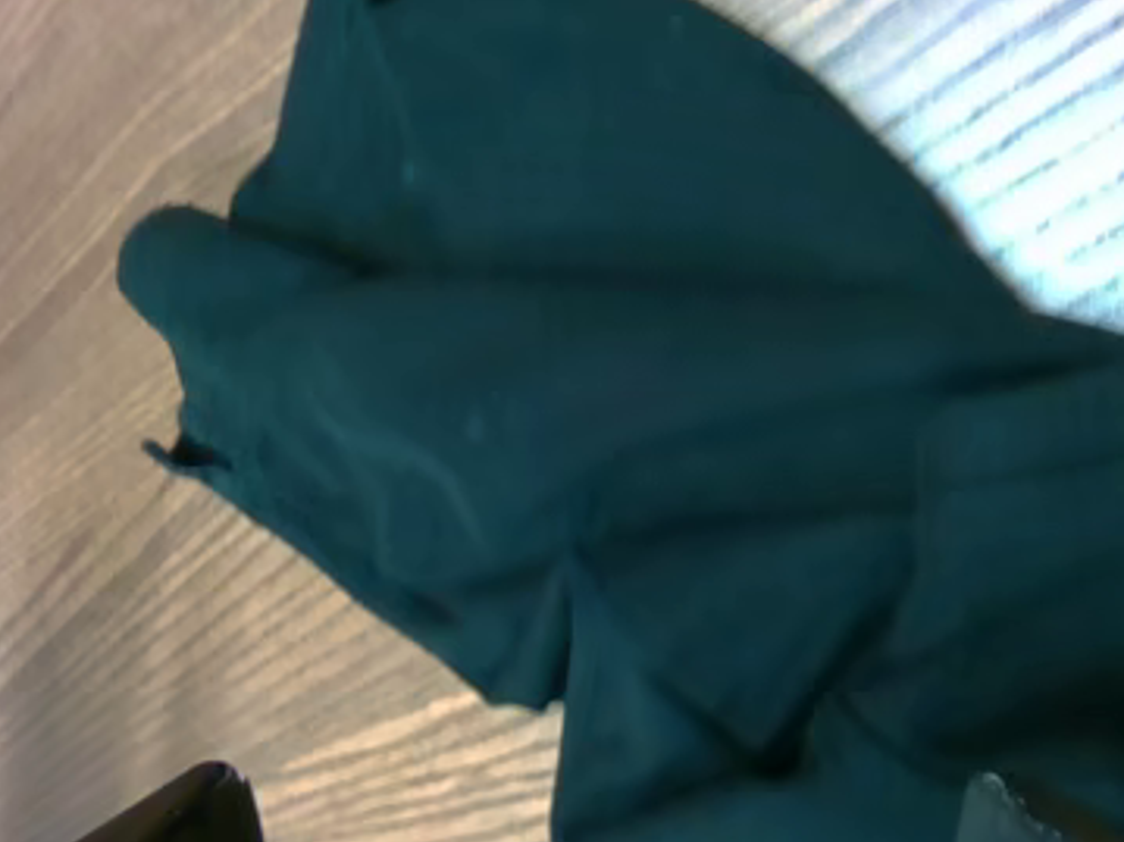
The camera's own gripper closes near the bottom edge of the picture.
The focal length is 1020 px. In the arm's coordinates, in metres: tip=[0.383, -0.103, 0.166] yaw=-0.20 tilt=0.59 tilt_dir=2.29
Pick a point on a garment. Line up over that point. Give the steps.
Garment: at (887, 536)
Spot straight below the gripper: (916, 560)
Gap right in the image ≈ -0.007 m
Gap up in the image ≈ 0.004 m
Image right, in the arm's axes = (cos(yaw), sin(yaw)) = (cos(-0.20), sin(-0.20)) = (0.980, -0.199)
Image up, in the arm's axes = (-sin(yaw), cos(yaw)) = (0.199, 0.980)
Move = gap right × image right + gap up × image up = -0.007 × (0.980, -0.199) + 0.004 × (0.199, 0.980) = (-0.006, 0.005) m
Goal = tip + move = (0.383, -0.103) + (-0.006, 0.005) = (0.377, -0.098) m
Distance to move = √((-0.006)² + 0.005²) = 0.008 m
Lined up before moving (within 0.02 m)? 0.008 < 0.02, so yes
